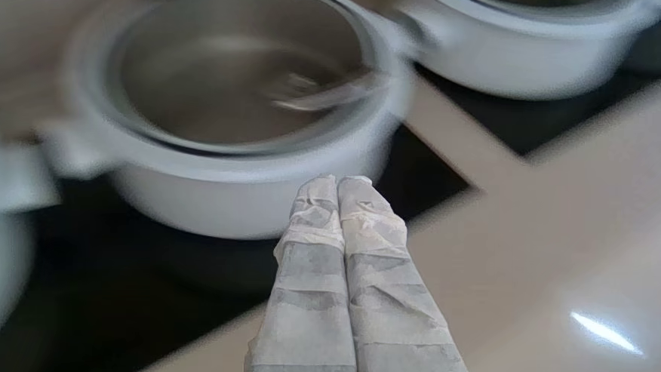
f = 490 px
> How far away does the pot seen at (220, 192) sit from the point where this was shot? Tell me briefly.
About 43.6 cm from the camera.
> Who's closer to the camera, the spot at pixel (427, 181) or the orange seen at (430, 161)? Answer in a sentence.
I can't spot any orange.
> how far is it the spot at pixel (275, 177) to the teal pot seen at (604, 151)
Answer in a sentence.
I can't answer that: there isn't a teal pot in the photo.
